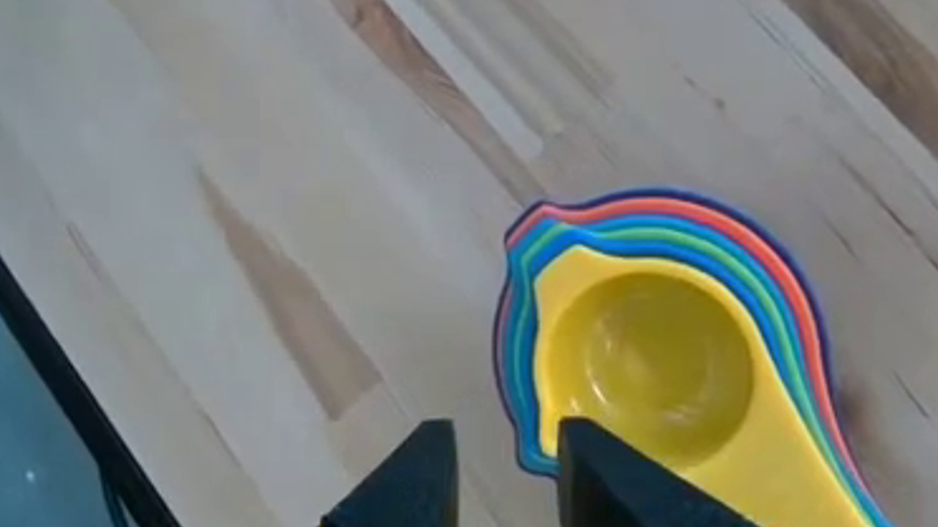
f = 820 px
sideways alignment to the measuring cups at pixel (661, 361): right: 45 millimeters
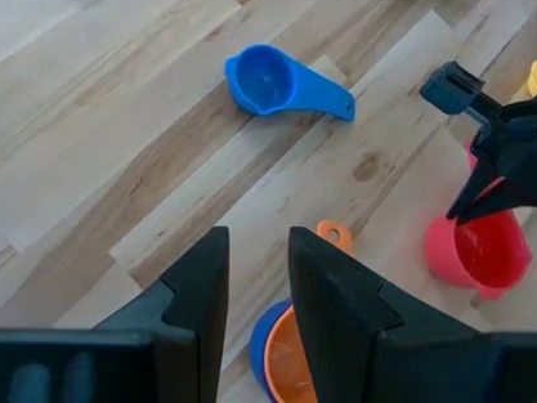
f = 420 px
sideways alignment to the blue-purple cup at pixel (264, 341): right: 17 millimeters
